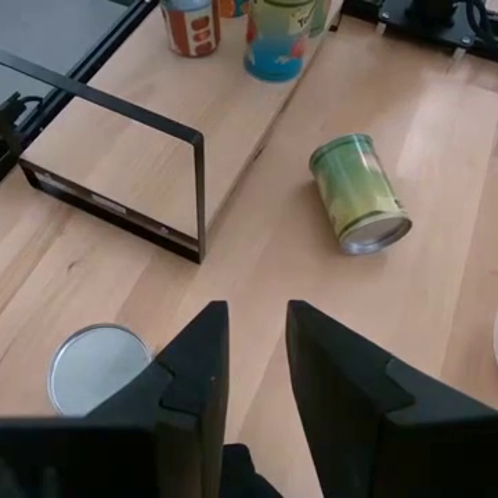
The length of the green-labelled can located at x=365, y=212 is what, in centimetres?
11.4 centimetres
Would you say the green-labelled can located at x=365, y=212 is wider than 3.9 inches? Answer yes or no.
no
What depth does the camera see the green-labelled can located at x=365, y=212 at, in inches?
15.5 inches
